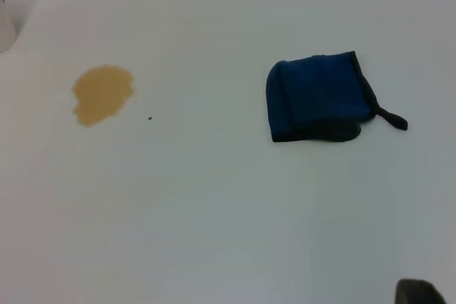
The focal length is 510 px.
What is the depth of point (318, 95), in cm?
60.0
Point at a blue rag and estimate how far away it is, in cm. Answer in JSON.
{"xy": [317, 98], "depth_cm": 59.6}
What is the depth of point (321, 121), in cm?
57.8
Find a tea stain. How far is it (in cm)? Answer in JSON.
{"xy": [101, 93], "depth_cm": 61.8}
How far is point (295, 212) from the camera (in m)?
0.531
